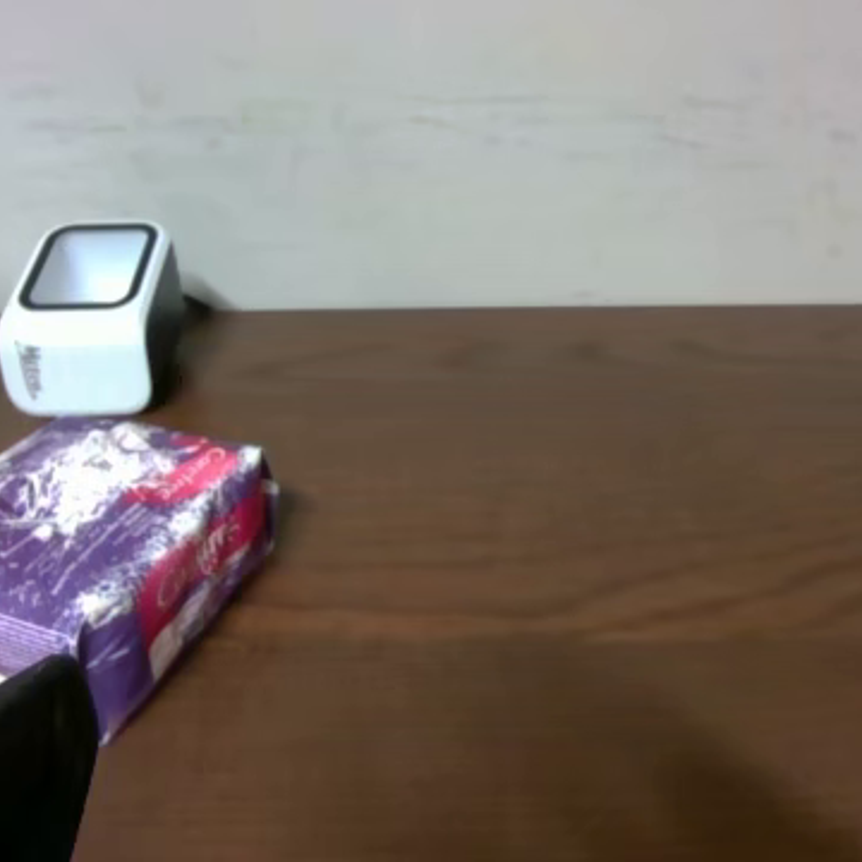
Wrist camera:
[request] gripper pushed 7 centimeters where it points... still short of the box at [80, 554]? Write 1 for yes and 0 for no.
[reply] 1
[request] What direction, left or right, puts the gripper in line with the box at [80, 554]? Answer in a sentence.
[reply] For the box at [80, 554], it's left.
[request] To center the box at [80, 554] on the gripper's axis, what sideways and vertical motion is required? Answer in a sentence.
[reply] Move the gripper 13.9 centimeters to the left and 8.6 centimeters down.
